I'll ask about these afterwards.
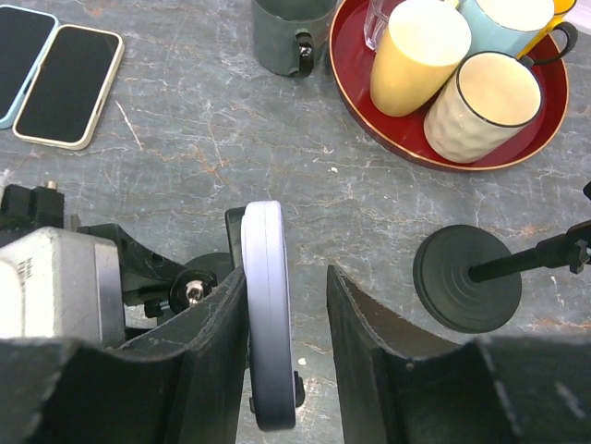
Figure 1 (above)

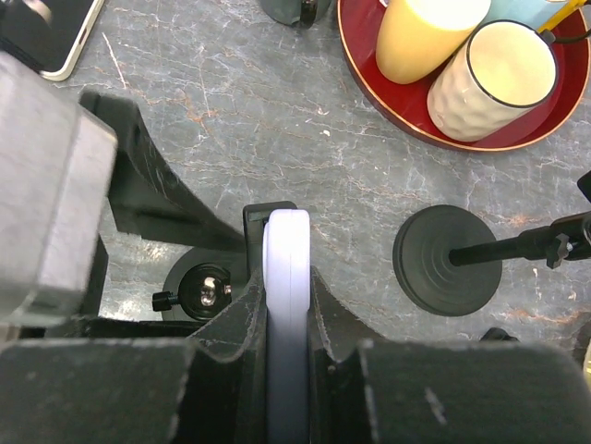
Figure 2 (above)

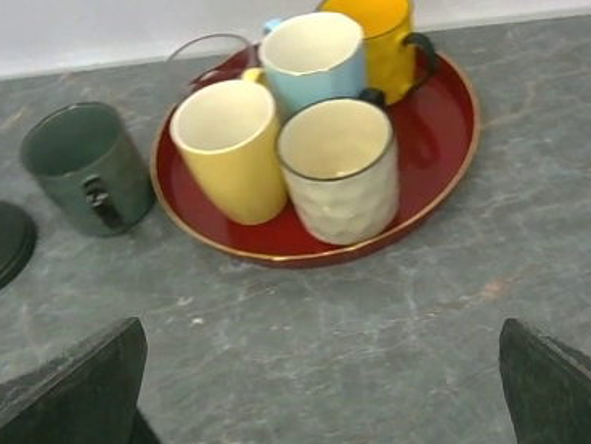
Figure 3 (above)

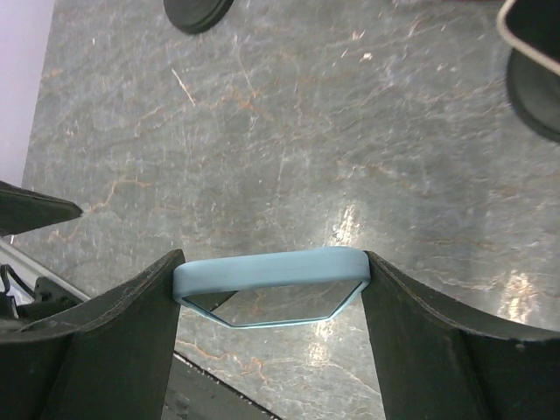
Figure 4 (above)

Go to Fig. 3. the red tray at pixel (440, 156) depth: 0.552 m.
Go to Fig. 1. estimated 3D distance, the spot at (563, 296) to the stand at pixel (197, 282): 0.388 m.
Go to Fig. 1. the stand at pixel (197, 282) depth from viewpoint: 0.217 m.
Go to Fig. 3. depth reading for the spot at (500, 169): 0.535 m.
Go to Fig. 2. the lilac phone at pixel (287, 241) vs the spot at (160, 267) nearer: The lilac phone at pixel (287, 241).
